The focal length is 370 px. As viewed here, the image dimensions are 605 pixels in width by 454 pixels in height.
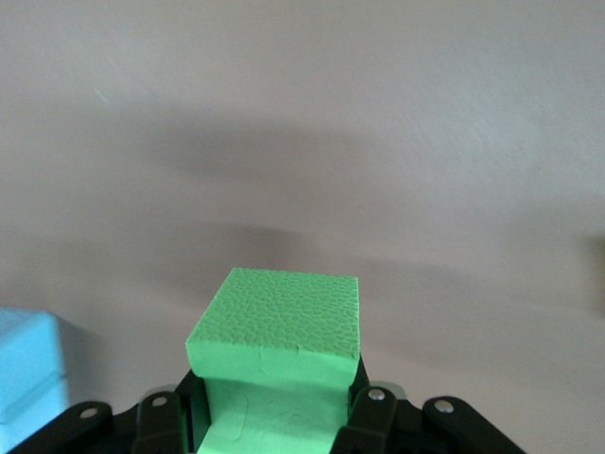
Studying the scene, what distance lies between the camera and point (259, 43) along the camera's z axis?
23.4 centimetres

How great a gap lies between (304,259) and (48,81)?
0.729 feet

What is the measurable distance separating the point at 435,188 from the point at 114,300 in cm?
26.0

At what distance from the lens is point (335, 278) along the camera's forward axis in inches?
6.47

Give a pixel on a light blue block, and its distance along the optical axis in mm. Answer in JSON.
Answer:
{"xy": [27, 371], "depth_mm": 286}

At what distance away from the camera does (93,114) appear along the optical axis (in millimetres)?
259

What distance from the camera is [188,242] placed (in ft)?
0.90

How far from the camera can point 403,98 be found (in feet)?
0.76

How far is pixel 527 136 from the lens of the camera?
22.7cm

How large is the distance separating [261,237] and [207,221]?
0.04 m

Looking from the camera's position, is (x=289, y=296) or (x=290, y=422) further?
(x=289, y=296)

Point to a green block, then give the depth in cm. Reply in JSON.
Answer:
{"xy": [277, 326], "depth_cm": 12.8}

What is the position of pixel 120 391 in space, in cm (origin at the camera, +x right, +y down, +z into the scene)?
(-16.1, 14.2, 31.7)

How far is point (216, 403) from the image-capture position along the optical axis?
0.13 metres

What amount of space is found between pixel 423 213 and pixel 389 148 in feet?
0.16

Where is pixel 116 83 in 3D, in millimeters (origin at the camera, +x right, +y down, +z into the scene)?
(-130, -100, 252)

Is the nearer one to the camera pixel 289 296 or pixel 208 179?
pixel 289 296

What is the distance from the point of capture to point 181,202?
0.27 meters

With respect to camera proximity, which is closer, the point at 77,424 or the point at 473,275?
the point at 77,424
